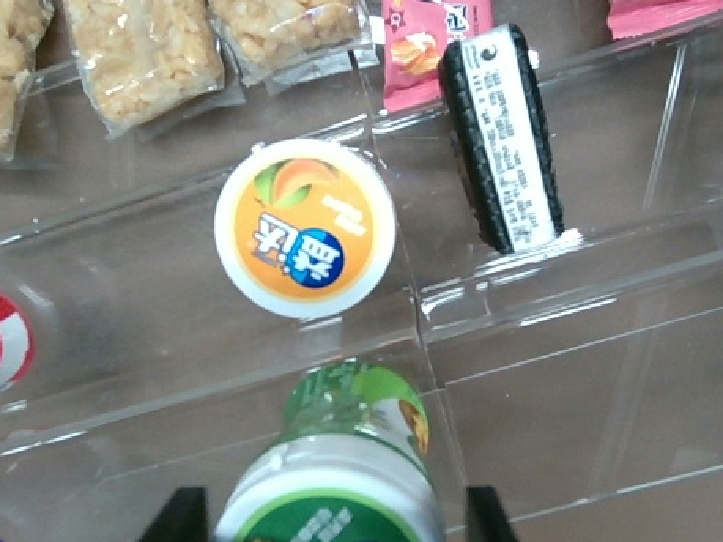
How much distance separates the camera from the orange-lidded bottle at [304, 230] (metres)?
0.182 metres
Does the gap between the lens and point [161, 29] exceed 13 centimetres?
Yes
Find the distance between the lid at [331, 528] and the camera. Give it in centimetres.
13.0 centimetres
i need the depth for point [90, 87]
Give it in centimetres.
31.0 centimetres
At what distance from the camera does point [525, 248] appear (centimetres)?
20.9 centimetres
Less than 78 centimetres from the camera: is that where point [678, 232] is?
Yes
